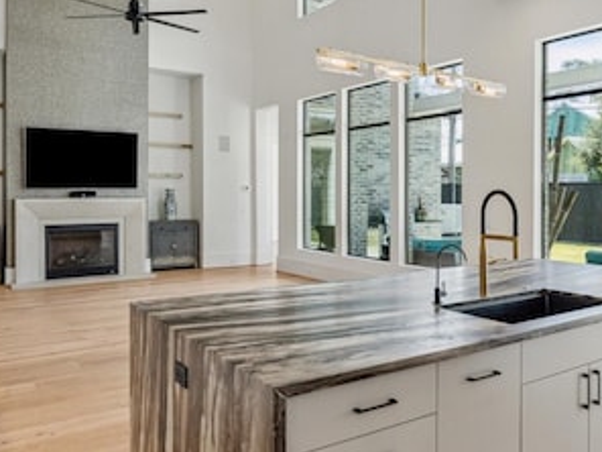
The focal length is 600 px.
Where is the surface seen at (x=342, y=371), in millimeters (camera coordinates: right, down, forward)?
(118, 382, 1599)

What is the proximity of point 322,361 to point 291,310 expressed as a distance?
654mm

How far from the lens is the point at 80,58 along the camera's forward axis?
8.77 meters

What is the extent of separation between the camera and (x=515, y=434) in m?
1.97

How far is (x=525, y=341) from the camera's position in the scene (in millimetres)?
1975

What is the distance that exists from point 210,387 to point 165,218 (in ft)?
27.3

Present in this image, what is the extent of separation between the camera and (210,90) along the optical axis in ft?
32.3

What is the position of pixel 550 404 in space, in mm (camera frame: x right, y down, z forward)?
(892, 633, 2065)

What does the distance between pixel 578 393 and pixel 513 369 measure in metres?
0.41

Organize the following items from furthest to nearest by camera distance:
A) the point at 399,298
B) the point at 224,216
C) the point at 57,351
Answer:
the point at 224,216
the point at 57,351
the point at 399,298

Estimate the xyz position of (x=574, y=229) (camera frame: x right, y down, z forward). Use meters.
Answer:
(2.49, 0.03, 5.19)

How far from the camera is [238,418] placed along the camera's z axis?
65.1 inches

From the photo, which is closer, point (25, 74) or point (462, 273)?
point (462, 273)

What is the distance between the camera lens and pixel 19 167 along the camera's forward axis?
8445 millimetres

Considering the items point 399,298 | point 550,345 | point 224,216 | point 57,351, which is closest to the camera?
point 550,345

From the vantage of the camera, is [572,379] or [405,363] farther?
[572,379]

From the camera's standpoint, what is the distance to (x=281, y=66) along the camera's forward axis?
31.1 feet

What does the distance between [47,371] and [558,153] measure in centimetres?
454

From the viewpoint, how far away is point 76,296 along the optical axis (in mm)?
7692

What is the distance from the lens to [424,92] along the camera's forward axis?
6.91 meters

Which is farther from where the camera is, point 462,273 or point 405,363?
point 462,273

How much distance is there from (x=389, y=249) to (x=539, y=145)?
2.55m

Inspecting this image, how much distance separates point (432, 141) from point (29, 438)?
196 inches
